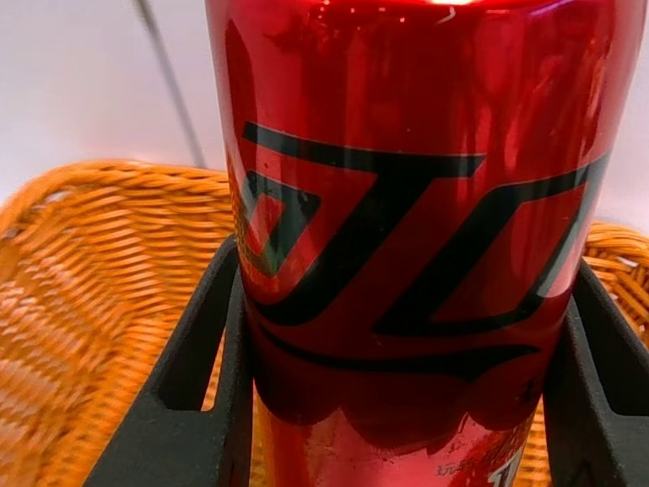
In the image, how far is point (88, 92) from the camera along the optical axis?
25.2cm

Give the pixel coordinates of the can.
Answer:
(417, 246)

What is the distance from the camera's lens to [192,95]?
238 mm

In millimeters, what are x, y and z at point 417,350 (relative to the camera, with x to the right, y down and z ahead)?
(15, 17, 88)

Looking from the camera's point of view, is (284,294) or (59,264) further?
(59,264)

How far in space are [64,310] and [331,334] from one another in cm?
23.1

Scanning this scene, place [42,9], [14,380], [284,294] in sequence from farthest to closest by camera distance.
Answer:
[14,380], [42,9], [284,294]

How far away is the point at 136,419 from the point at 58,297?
0.709 feet

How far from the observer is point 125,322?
12.08 inches

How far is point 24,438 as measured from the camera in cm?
25.3

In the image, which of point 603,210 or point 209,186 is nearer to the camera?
point 603,210

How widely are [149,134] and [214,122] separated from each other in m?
0.037

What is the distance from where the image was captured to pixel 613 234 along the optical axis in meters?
0.223

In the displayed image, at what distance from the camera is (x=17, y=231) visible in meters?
0.259

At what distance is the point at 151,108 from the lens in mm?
250

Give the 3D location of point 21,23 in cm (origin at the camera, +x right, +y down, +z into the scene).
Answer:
(-12.4, -9.0, 23.2)

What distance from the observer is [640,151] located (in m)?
0.209

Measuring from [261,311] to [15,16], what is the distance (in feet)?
0.668
